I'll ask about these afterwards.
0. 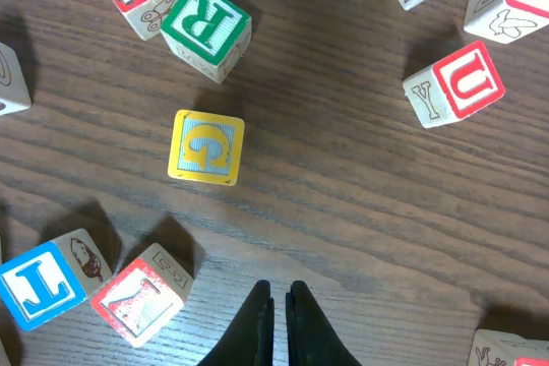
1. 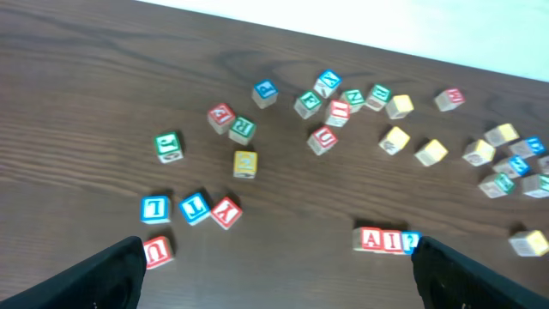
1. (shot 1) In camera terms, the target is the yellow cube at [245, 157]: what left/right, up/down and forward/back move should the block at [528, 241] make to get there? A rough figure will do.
Left 431 millimeters, up 129 millimeters, back 27 millimeters
